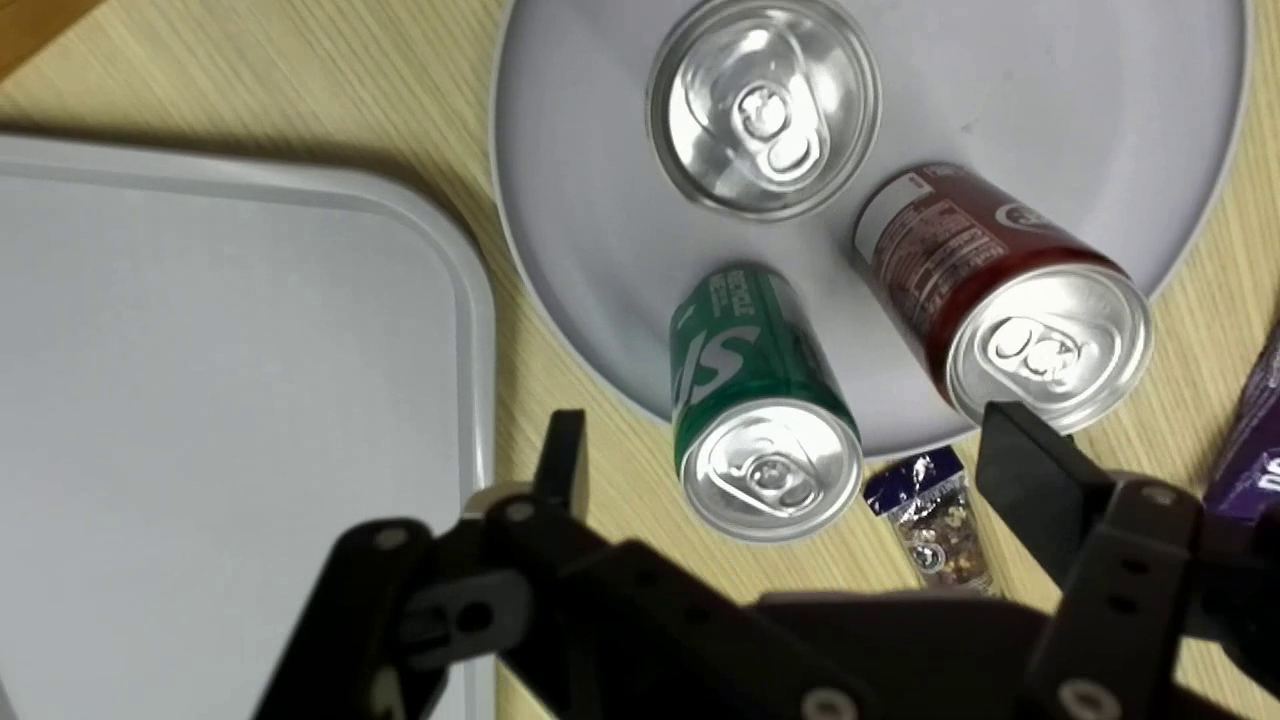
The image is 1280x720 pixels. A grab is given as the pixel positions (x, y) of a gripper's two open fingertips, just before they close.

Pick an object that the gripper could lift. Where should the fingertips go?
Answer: [[645, 439], [876, 394]]

